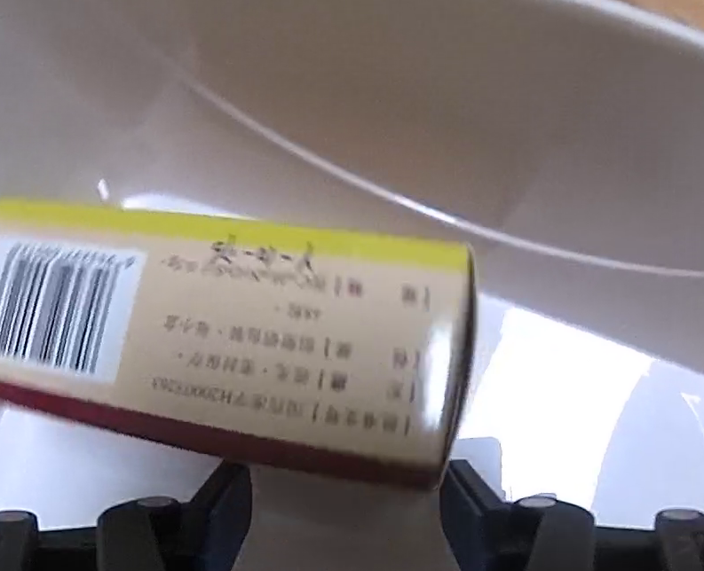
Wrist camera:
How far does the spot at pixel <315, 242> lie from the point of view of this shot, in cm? about 9.9 centimetres
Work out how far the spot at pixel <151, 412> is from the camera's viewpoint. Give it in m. about 0.096 metres
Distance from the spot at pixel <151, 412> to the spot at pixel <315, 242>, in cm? about 3.6 centimetres
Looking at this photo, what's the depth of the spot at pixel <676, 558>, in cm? about 7.2 centimetres
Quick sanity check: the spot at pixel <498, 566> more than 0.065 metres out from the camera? yep
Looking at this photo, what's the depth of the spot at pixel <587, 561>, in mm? about 75 millimetres
